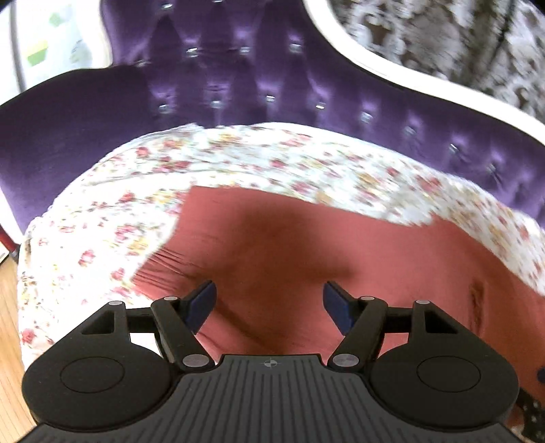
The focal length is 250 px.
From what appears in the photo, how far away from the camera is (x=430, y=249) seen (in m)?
0.241

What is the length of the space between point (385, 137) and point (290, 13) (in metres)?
0.312

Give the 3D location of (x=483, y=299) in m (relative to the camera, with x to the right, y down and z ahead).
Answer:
(0.236, 0.080, 0.200)

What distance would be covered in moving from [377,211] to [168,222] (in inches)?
10.16

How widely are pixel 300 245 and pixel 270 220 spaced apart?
38mm

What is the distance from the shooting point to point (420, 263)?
0.230 meters

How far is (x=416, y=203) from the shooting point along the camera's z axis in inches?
12.83

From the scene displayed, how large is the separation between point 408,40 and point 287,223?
20.62 inches

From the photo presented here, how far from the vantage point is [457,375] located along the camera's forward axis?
4.4cm

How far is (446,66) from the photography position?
340mm

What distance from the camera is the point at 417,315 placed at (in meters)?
0.079

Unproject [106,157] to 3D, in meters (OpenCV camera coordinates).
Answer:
(-0.275, -0.116, 0.348)

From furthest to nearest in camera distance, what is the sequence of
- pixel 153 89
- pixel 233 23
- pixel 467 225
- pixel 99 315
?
pixel 153 89, pixel 233 23, pixel 467 225, pixel 99 315

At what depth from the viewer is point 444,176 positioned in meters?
0.393

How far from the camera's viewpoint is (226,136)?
42.5cm

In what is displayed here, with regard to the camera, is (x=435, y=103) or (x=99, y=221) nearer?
(x=99, y=221)

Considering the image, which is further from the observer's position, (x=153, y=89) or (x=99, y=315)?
(x=153, y=89)

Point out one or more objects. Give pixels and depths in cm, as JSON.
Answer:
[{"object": "pants", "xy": [273, 245], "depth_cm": 23.0}]
